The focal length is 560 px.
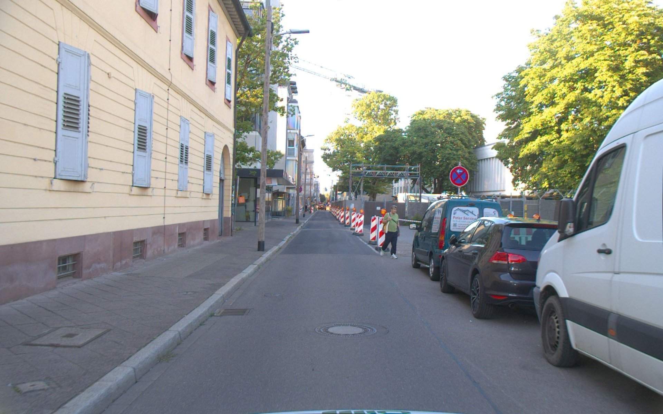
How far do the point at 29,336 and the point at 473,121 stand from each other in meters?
71.4

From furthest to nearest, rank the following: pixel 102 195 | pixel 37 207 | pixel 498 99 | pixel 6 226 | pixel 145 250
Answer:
pixel 498 99, pixel 145 250, pixel 102 195, pixel 37 207, pixel 6 226

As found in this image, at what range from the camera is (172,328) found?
6.48 meters

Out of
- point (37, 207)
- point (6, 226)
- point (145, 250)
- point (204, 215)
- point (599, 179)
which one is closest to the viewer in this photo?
point (599, 179)

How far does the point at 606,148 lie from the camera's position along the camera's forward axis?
507 centimetres

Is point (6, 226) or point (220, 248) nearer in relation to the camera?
point (6, 226)

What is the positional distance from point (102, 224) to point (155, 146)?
11.8ft

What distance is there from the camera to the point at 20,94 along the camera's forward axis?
24.7 ft

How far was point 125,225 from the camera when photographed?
1168 cm

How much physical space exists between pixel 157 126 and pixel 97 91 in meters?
3.66

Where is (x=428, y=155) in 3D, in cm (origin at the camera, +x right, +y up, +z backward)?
(1146, 580, -6974)

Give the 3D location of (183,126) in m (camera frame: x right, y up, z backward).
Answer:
(-4.45, 2.15, -16.18)

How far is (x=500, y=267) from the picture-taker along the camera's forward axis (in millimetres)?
7669

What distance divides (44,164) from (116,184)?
9.29 ft

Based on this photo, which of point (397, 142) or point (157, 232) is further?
point (397, 142)

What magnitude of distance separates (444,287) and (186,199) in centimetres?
891

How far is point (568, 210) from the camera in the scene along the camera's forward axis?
5339 mm

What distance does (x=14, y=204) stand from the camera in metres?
7.48

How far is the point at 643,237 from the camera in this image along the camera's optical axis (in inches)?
166

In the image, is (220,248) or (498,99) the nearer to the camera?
(220,248)

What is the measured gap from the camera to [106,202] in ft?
34.9

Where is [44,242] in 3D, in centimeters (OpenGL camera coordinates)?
(-433, -54, -825)

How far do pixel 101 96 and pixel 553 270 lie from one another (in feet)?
27.2
